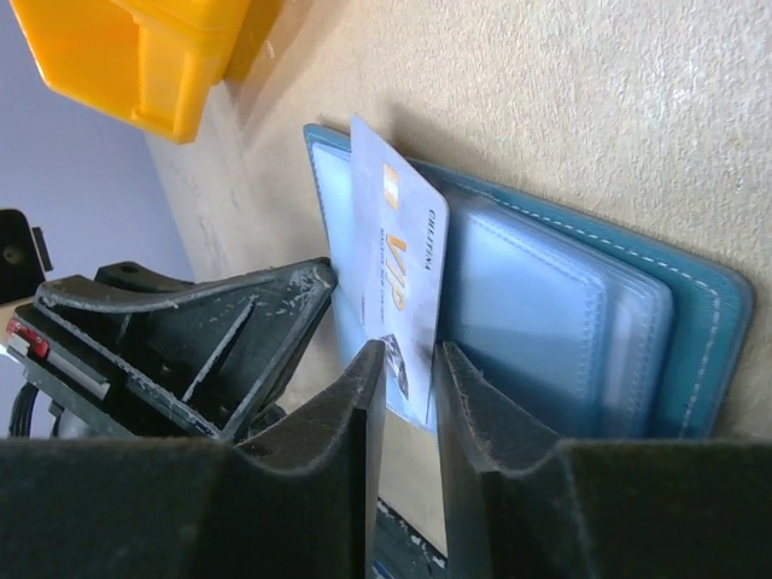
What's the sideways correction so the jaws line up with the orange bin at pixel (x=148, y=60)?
10 centimeters left
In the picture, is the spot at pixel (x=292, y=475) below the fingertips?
Yes
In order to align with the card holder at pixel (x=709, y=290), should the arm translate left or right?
Right
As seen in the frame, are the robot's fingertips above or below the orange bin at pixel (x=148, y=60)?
Below
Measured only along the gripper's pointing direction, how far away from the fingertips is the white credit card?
2 centimeters
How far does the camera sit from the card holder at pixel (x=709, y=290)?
8 centimeters
